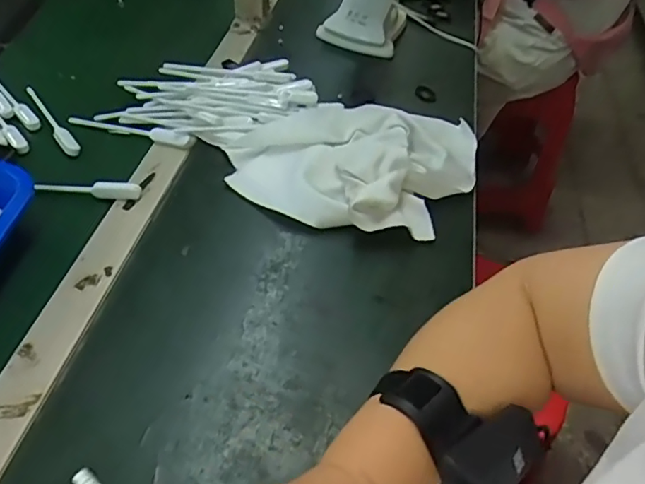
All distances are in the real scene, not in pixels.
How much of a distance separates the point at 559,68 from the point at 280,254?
3.070ft

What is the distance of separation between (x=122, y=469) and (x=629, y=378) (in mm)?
304

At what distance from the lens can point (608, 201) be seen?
162.7cm

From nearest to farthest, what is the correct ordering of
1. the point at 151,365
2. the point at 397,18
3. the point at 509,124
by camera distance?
the point at 151,365 → the point at 397,18 → the point at 509,124

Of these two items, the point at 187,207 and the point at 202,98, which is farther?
the point at 202,98

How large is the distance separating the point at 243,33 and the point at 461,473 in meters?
0.644

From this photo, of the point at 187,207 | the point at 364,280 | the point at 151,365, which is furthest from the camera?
the point at 187,207

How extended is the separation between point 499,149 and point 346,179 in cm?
120.1

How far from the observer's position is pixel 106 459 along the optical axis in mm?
352

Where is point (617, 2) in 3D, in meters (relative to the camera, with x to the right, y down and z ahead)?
(0.592, -0.480, 1.078)

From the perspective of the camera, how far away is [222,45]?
712 millimetres

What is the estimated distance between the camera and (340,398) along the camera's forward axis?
15.54 inches

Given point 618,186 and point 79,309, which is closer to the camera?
point 79,309

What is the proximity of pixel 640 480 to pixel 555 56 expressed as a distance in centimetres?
104.9

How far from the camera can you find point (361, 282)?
0.464 m

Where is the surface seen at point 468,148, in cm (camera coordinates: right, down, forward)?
(15.9, -10.2, 59.1)

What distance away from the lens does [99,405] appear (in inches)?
14.89

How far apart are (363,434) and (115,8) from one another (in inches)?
28.33

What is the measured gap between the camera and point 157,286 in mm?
457

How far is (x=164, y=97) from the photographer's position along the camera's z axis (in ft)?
1.978

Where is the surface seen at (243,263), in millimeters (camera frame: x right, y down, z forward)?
(-69, 18, 478)

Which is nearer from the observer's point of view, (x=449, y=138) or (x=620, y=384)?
(x=620, y=384)

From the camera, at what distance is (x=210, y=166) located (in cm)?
56.0
